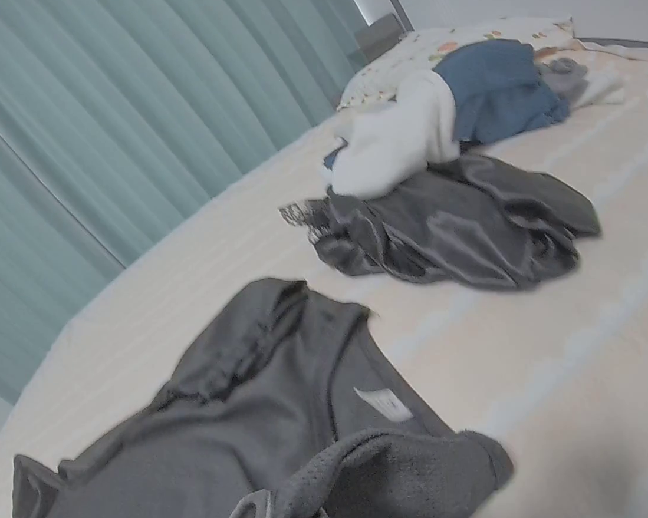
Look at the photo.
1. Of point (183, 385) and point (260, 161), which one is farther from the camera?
Point (260, 161).
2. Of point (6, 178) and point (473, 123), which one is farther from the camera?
Point (6, 178).
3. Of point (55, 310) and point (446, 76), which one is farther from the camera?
Point (55, 310).
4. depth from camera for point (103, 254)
1.355 m.
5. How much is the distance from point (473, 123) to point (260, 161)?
1.251 m.
